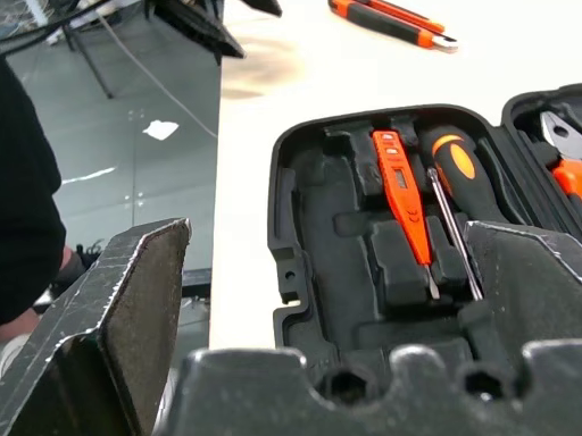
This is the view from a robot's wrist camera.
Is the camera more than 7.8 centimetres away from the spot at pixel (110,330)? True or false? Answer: false
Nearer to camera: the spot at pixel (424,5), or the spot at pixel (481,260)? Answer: the spot at pixel (481,260)
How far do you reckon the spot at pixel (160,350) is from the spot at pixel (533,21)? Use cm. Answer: 46.1 centimetres
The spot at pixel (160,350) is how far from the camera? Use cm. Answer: 7.9 centimetres
